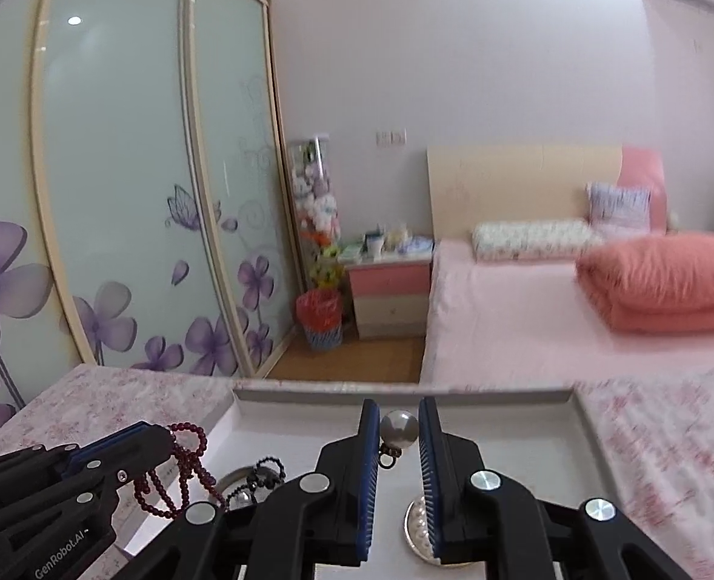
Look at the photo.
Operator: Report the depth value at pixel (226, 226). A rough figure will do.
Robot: 1.67 meters
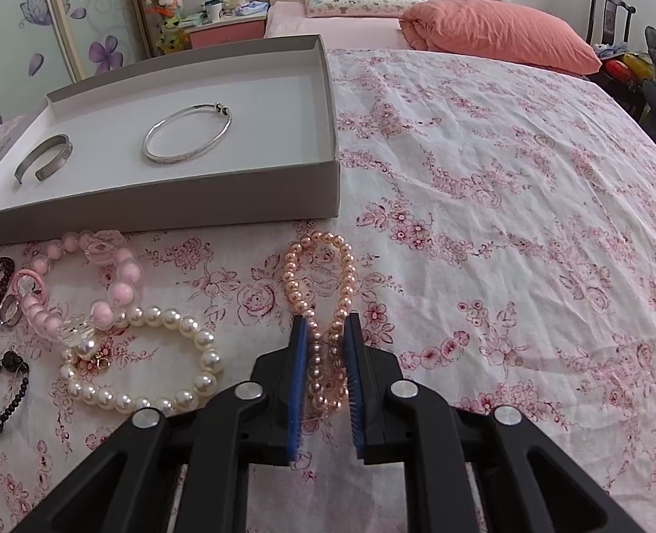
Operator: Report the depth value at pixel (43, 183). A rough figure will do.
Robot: 0.20 meters
